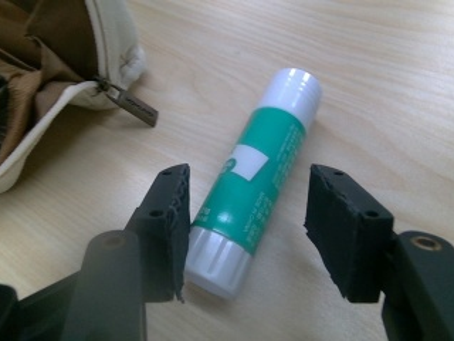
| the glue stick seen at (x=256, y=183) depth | 11.1 centimeters |
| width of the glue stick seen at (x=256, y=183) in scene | 2.3 centimeters |
